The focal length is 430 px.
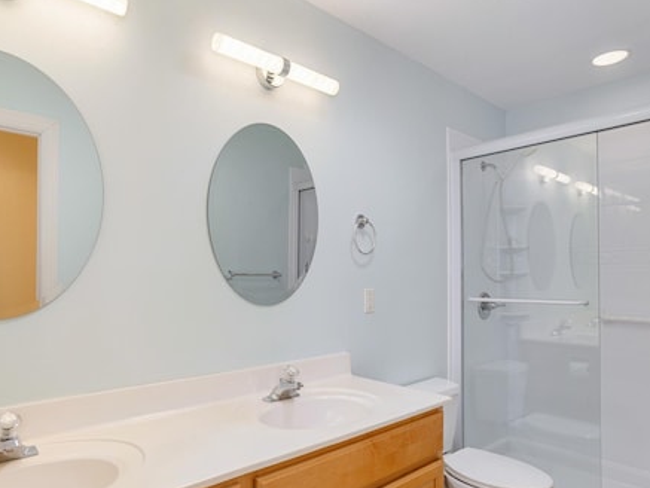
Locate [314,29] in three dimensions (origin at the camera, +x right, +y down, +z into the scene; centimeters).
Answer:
(-5, -91, 189)

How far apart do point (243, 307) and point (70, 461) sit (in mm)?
721

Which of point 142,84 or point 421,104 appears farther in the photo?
point 421,104

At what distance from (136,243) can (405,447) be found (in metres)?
1.07

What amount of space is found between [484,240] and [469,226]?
0.12m

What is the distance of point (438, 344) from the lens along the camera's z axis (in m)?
2.50

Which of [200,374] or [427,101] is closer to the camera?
[200,374]

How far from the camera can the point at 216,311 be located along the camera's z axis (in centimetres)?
149

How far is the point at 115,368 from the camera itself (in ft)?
4.05

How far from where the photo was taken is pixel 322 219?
1875mm

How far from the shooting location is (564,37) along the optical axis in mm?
2211

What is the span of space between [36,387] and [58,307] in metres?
0.21

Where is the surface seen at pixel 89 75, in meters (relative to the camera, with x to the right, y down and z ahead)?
(-0.68, -0.49, 1.24)

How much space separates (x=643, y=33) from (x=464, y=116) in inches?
35.5

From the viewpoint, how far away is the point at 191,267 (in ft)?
4.70

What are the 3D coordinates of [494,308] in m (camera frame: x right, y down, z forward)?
(1.02, 0.40, 2.67)

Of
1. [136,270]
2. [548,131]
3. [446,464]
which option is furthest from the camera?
[548,131]

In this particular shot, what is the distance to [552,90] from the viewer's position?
2.84 metres

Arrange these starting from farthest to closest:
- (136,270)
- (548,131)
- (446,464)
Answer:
(548,131)
(446,464)
(136,270)

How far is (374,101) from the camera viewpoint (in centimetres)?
215

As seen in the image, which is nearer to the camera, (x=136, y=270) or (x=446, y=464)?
(x=136, y=270)

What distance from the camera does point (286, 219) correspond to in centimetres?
175

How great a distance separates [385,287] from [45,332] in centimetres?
148
